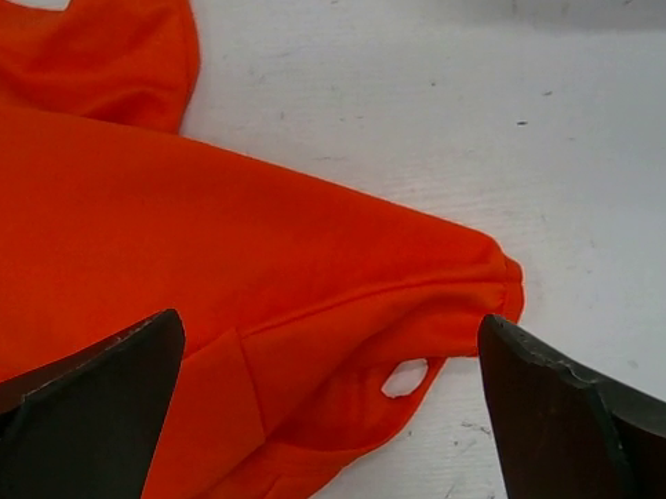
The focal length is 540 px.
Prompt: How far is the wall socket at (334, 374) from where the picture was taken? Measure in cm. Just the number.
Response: Not in this picture

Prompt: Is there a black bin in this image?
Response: No

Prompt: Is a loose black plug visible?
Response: No

